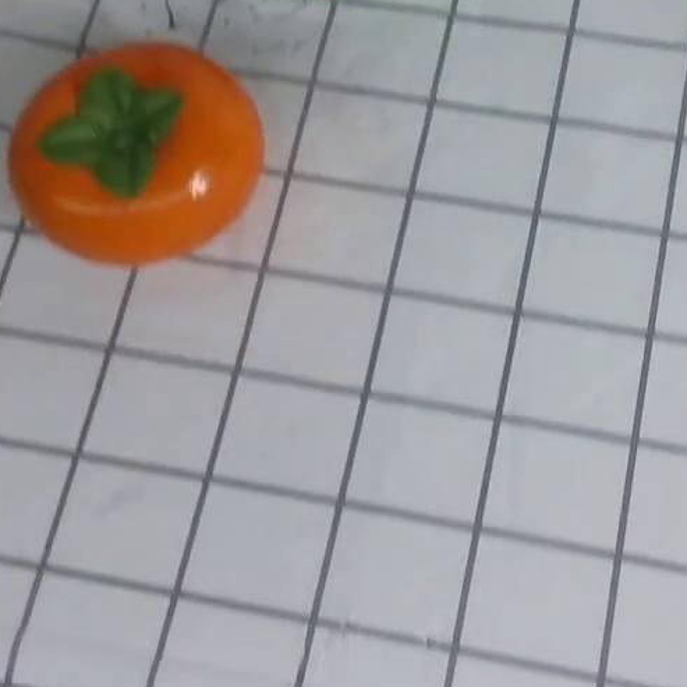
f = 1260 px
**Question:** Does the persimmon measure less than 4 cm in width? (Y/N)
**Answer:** N

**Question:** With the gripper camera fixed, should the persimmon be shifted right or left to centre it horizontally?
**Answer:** right

